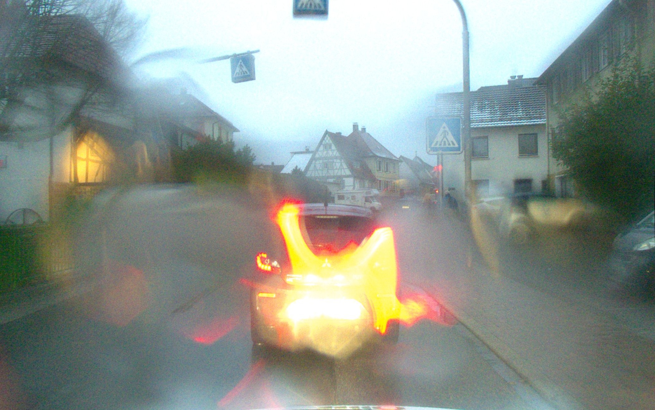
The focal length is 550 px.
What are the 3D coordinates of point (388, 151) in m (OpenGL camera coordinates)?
(1.26, 1.07, -12.43)

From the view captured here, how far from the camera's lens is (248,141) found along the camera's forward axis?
3101 centimetres

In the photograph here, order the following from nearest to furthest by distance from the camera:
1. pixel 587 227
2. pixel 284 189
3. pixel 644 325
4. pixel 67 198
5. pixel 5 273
pixel 644 325 → pixel 5 273 → pixel 587 227 → pixel 67 198 → pixel 284 189

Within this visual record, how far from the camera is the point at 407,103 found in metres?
12.3

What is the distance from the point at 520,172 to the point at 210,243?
23.7 metres

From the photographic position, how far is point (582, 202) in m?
14.9

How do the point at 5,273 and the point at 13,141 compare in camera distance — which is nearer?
the point at 5,273

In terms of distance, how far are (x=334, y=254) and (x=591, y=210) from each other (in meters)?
11.7

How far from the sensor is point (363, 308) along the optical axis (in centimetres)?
542

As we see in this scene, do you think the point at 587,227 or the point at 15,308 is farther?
the point at 587,227

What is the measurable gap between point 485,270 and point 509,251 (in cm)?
417

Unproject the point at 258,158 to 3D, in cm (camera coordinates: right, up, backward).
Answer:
(-426, 236, -3146)

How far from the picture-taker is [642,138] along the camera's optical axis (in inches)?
534

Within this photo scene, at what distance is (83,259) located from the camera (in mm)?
11124

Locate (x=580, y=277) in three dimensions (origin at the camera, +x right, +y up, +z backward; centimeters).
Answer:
(450, -131, -1001)

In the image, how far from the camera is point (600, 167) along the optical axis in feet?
48.2

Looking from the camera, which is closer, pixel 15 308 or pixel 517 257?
pixel 15 308

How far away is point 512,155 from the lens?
3612 centimetres

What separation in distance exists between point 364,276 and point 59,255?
7.15m

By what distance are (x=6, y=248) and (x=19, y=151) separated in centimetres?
1750

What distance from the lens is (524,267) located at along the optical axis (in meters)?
11.6

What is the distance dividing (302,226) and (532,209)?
1271 cm

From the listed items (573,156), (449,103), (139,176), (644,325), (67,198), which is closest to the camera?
(644,325)
